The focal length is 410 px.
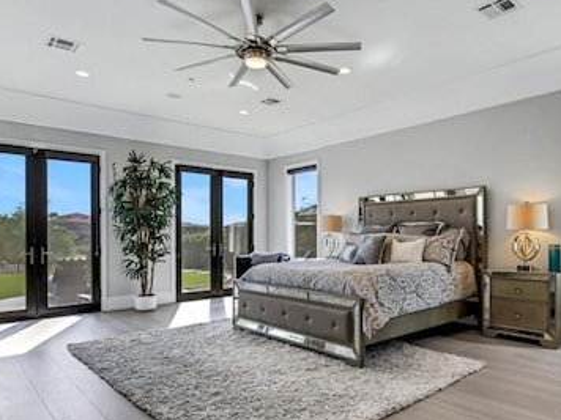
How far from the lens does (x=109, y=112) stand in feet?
21.2

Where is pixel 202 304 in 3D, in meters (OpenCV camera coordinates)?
(-1.24, 1.59, 6.97)

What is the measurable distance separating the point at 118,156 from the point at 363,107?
385cm

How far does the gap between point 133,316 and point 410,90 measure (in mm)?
4849

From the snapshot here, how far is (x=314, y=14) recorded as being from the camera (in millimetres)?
2883

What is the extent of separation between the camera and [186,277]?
746cm

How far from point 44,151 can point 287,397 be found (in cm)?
528

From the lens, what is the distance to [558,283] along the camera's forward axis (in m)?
3.83

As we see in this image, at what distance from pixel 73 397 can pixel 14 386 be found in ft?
1.96

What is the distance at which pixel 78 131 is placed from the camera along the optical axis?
6508mm

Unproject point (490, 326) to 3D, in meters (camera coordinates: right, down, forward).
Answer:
(2.34, 1.29, 4.25)

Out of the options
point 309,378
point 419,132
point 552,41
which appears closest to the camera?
point 309,378

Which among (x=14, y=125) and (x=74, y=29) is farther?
(x=14, y=125)

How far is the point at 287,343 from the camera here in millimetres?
4062

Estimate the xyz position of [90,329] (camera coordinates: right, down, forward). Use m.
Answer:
(-2.25, 1.47, 5.21)

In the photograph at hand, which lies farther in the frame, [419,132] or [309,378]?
[419,132]

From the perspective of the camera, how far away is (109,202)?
22.0 feet

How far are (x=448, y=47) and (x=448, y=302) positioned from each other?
263 cm

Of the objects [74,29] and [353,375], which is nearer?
[353,375]

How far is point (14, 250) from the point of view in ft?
19.7

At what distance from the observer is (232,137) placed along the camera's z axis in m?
7.69

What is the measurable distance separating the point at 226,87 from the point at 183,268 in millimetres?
3438

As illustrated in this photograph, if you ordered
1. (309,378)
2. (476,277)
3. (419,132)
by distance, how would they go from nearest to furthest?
1. (309,378)
2. (476,277)
3. (419,132)
